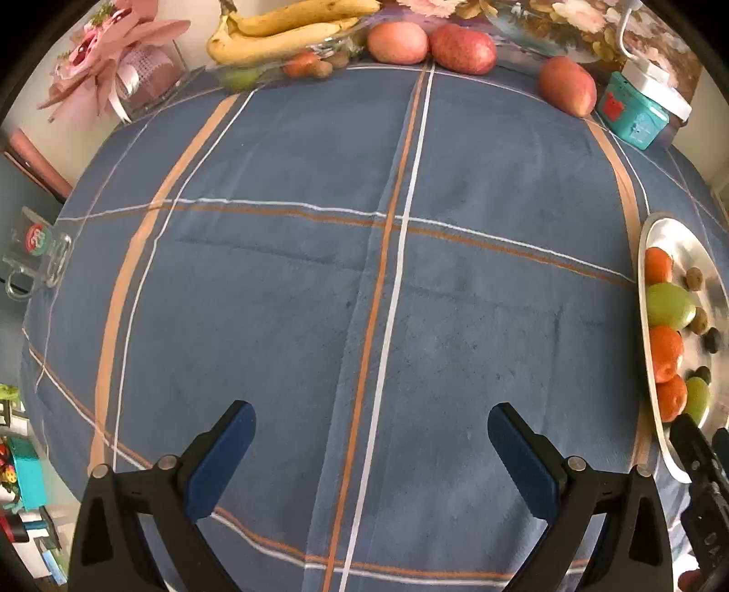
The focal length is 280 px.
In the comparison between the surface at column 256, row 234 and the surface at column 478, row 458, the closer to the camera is the surface at column 478, row 458.
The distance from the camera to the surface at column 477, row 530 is 4.4 inches.
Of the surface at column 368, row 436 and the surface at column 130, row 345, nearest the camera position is the surface at column 368, row 436.
